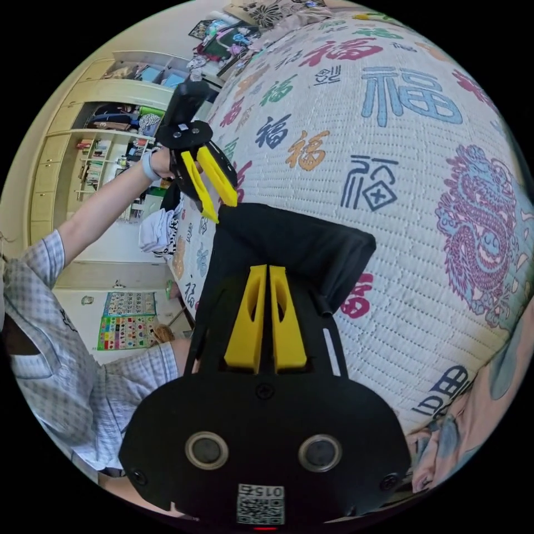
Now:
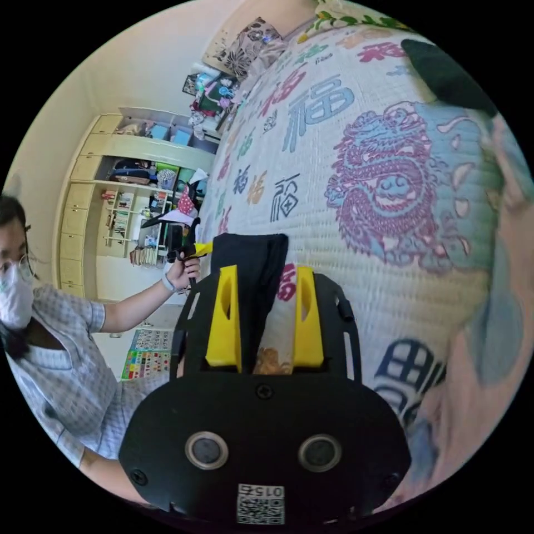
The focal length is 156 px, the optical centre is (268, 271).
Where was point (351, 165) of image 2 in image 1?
[465, 196]
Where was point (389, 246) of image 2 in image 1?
[476, 296]
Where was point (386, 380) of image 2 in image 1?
[435, 392]
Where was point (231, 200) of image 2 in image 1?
[252, 154]
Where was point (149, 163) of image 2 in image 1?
[133, 107]
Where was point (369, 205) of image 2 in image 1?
[473, 251]
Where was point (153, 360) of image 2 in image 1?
[127, 326]
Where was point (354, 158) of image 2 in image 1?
[467, 190]
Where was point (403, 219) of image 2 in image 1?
[489, 277]
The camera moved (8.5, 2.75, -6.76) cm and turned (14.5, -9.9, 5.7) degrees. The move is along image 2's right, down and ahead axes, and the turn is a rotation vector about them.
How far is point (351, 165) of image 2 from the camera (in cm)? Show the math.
Same point in image 1: (465, 196)
Lens distortion: too large to triangulate
Depth: about 10.5 cm
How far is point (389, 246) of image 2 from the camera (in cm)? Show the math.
Same point in image 1: (476, 296)
Lens distortion: too large to triangulate
Depth: about 8.3 cm
